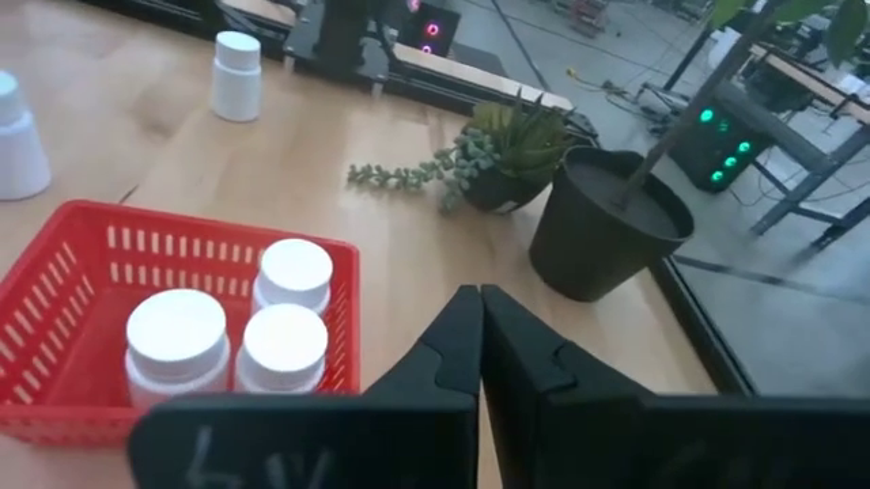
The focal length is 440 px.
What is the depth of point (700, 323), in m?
0.403
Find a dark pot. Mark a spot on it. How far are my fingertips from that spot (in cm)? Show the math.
Where the fingertips would meet: pixel (476, 319), depth ≈ 10.9 cm
Dark pot: pixel (608, 224), depth ≈ 32.7 cm
Forward = object depth - fingertip depth = 32.7 - 10.9 = 21.8 cm
Right of the fingertips ≈ 11.9 cm
Down from the fingertips ≈ -3.3 cm
Total distance = √(forward² + right² + down²) = √(21.8² + 11.9² + (-3.3)²) = 25.1 cm
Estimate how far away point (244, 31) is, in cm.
51.2
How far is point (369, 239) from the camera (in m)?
0.363
